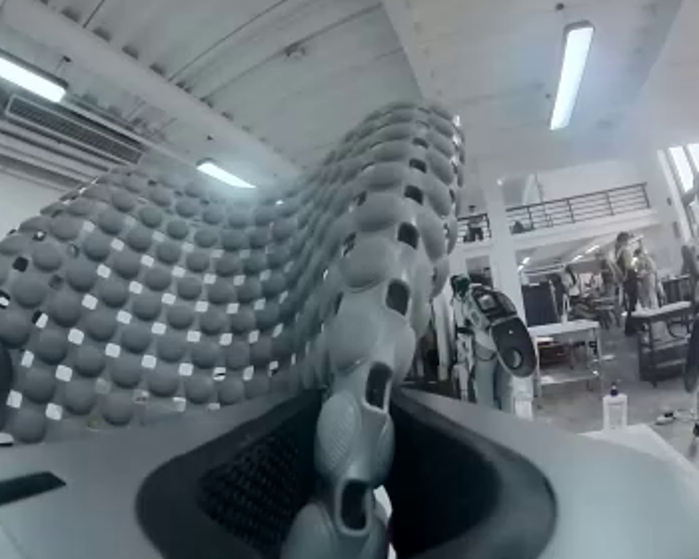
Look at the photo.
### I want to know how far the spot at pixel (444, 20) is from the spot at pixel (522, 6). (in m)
The actual distance between the spot at pixel (444, 20) and the spot at pixel (522, 6) is close to 0.51 metres.

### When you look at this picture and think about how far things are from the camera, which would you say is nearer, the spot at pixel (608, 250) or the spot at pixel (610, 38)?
Between the spot at pixel (608, 250) and the spot at pixel (610, 38), the one that comes first in depth is the spot at pixel (610, 38).

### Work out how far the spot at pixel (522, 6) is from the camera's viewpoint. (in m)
The camera sees the spot at pixel (522, 6) at a depth of 1.22 metres.

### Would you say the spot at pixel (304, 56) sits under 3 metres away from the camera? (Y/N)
Y.

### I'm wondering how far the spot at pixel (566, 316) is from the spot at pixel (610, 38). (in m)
The spot at pixel (610, 38) and the spot at pixel (566, 316) sit about 2.53 metres from each other.

